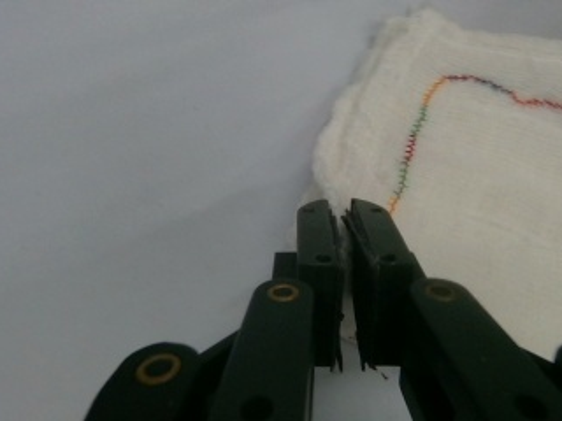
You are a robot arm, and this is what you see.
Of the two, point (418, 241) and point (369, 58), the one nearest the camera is point (418, 241).
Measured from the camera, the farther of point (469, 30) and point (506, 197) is point (469, 30).
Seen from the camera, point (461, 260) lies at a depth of 131 millimetres.
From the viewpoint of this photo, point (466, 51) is 171 millimetres away.
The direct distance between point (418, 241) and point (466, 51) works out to 100 millimetres.
